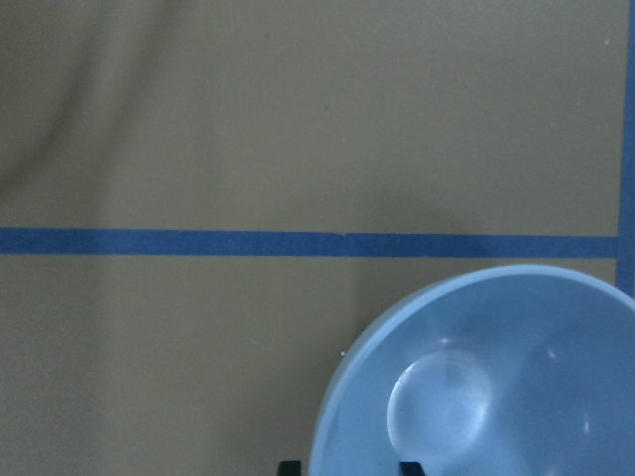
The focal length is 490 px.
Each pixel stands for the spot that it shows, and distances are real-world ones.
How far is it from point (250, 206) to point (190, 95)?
48 mm

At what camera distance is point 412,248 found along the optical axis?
20.2 centimetres

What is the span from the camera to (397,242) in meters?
0.201

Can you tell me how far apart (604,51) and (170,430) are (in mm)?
243

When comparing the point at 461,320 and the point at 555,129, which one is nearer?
the point at 461,320

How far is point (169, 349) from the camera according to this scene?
0.190 metres

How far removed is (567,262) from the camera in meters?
0.213

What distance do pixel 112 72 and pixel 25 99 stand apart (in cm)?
3.3

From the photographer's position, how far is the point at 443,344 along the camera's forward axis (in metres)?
0.195

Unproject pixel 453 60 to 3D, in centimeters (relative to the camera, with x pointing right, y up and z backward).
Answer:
(3.9, 7.4, -20.1)

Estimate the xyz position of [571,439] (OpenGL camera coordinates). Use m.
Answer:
(0.082, -0.078, -0.188)

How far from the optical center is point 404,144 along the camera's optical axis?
0.654ft

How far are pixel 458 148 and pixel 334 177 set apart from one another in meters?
0.054

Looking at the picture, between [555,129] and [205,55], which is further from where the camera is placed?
[555,129]

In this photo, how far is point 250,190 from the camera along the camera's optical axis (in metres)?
0.191

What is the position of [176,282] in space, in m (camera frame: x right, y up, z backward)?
(-0.072, -0.017, -0.189)

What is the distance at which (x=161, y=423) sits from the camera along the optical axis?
191 mm

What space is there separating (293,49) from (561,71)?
11.5 centimetres

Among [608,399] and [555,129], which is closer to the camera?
[608,399]

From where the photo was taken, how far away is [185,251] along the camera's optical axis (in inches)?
7.42
